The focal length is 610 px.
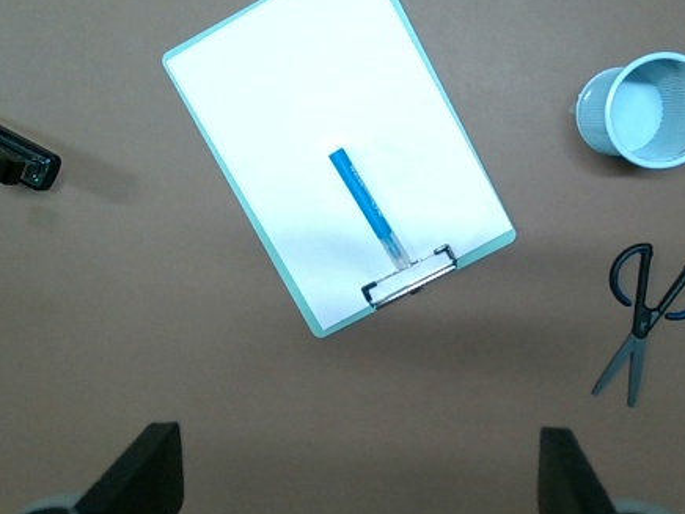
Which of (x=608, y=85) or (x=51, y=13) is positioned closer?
(x=608, y=85)

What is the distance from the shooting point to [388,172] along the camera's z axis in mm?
572

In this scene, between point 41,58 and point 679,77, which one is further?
point 41,58

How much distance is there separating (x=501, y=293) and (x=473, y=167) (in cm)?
12.5

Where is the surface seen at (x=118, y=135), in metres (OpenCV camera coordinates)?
(-0.213, -0.117, 0.601)

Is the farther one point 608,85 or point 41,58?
point 41,58

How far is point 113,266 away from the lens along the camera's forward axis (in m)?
0.627

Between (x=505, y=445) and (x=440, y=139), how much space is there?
0.313m

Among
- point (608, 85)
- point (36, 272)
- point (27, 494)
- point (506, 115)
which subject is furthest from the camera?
point (27, 494)

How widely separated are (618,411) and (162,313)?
1.522 ft

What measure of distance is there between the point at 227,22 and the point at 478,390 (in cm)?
42.8

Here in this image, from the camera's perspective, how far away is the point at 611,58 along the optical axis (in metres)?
0.526

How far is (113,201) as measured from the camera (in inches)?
24.17

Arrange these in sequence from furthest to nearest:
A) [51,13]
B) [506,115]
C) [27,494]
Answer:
[27,494] → [51,13] → [506,115]

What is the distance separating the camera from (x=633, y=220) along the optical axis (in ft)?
1.809

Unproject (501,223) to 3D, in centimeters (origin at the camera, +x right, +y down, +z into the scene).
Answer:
(15.2, -3.1, 56.7)

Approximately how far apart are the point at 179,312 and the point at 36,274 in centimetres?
14.8

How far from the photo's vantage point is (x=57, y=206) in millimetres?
622

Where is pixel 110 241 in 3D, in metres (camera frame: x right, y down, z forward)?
(-0.226, -0.016, 0.622)

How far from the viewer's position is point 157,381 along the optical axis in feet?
2.113

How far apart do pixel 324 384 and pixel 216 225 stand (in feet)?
0.624

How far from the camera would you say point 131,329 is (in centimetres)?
63.7

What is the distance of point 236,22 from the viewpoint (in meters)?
0.565
